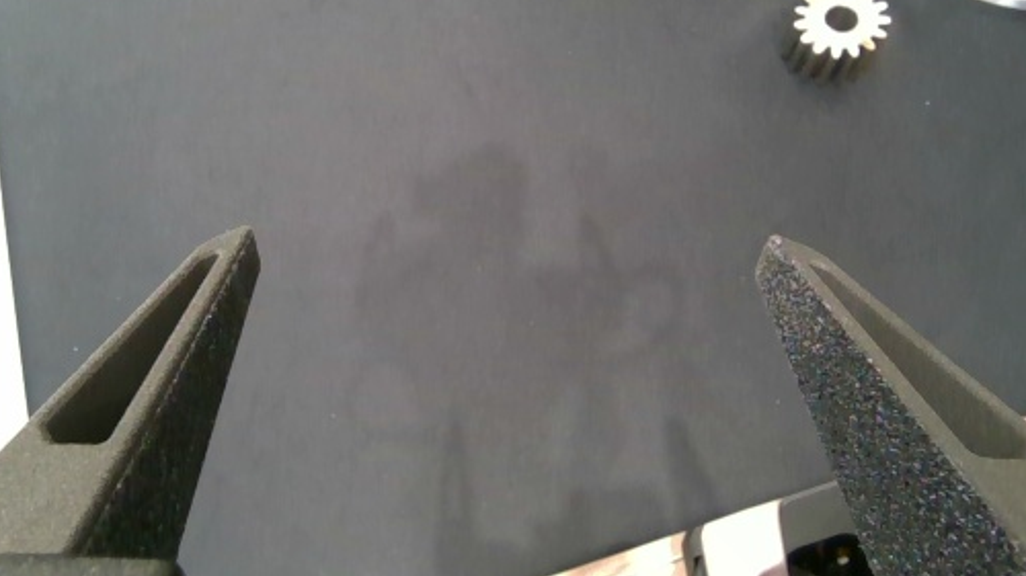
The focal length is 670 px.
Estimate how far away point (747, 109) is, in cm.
33.4
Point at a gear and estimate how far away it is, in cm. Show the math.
Position in the image: (838, 29)
Endpoints: (797, 19), (877, 42)
Size in the image = sqrt((877 - 797)^2 + (42 - 19)^2) = 83 px
Physical size: about 3.7 cm
Depth = focal length * physical size / size in the image = 670 * 3.7 / 83 = 29.9 cm
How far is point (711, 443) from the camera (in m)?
0.299
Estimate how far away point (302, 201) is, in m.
0.367
